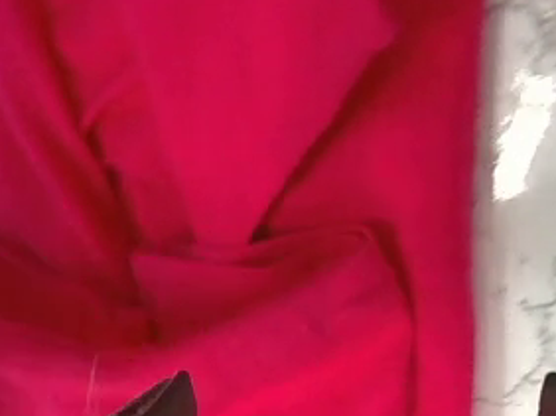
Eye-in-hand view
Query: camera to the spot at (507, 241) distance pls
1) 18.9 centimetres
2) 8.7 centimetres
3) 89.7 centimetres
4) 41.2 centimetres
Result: 1)
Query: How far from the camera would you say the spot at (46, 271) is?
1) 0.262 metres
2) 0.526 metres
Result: 1)
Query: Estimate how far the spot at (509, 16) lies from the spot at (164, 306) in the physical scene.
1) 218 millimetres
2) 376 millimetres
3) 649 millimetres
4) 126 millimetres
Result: 4)
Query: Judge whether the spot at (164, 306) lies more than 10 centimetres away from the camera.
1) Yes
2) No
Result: 1)
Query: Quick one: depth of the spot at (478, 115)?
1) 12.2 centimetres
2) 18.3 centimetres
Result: 2)
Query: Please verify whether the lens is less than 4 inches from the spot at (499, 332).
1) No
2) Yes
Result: 1)
